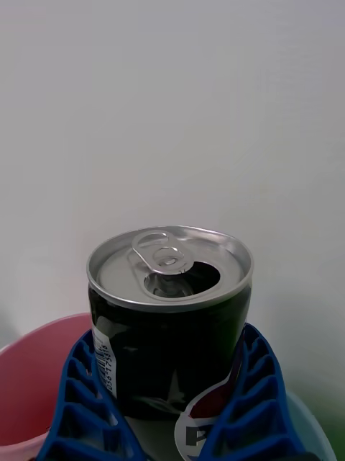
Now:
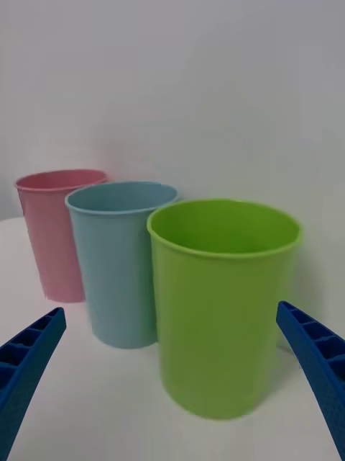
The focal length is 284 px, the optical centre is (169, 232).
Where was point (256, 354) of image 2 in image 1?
out of view
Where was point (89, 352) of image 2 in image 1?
out of view
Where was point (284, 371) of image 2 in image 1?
out of view
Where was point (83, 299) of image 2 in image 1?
out of view
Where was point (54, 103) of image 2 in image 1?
[19, 211]
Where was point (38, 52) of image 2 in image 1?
out of view
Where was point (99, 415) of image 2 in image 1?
out of view
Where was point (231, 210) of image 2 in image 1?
out of view
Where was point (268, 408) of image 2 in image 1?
out of view
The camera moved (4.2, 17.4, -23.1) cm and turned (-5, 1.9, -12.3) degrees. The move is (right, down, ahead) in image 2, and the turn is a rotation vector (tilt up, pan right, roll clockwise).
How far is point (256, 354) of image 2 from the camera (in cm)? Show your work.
Same point in image 1: out of view, so can't triangulate
Depth: about 29.4 cm
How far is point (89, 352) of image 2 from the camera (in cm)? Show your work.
Same point in image 1: out of view, so can't triangulate
Depth: about 42.7 cm
